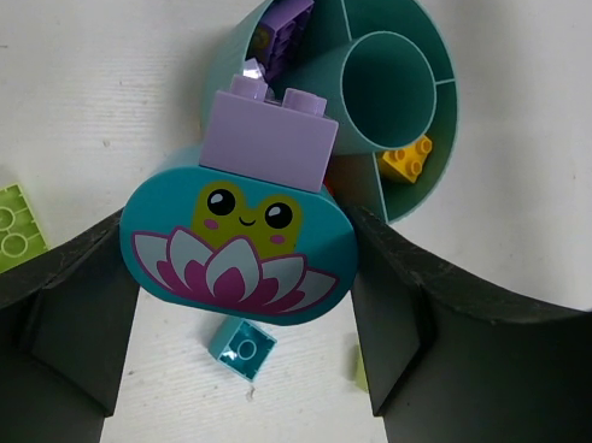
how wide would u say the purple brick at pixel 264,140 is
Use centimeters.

It's about 1.9 centimeters across.

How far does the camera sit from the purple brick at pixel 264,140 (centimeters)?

11.6 centimeters.

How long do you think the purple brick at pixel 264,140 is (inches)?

It's about 1.2 inches long.

